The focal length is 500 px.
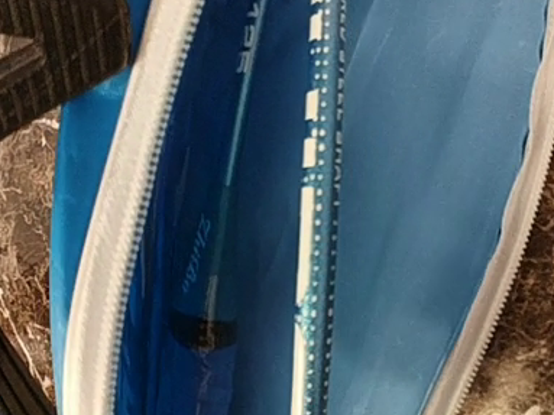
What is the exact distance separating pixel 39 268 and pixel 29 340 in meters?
0.063

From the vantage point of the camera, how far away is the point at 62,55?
79 millimetres

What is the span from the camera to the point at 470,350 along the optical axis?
13.5 centimetres

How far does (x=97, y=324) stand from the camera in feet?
0.290

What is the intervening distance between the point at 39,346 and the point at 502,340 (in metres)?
0.312

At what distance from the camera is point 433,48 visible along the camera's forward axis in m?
0.144

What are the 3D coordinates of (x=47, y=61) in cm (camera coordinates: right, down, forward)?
(-4.1, -2.6, 7.9)

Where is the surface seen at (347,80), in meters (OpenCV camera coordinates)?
(0.023, -0.042, 0.160)

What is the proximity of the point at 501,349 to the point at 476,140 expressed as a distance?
0.202 feet

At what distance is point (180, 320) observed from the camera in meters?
0.115

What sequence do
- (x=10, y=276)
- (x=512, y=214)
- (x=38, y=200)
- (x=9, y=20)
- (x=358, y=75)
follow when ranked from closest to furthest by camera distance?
(x=9, y=20), (x=512, y=214), (x=358, y=75), (x=38, y=200), (x=10, y=276)

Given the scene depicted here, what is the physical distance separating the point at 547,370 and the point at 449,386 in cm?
3.1

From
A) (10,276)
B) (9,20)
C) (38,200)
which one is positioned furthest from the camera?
(10,276)

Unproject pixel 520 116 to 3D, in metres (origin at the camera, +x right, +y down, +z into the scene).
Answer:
(0.069, -0.026, 0.128)

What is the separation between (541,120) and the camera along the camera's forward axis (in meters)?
0.125

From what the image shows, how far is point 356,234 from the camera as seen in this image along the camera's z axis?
0.519ft

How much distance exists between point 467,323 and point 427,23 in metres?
0.093

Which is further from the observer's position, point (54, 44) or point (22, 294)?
point (22, 294)

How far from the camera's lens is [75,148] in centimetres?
9.1

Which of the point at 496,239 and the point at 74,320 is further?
the point at 496,239

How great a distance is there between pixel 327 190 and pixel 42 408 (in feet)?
1.107

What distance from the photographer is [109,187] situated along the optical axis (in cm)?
8.7
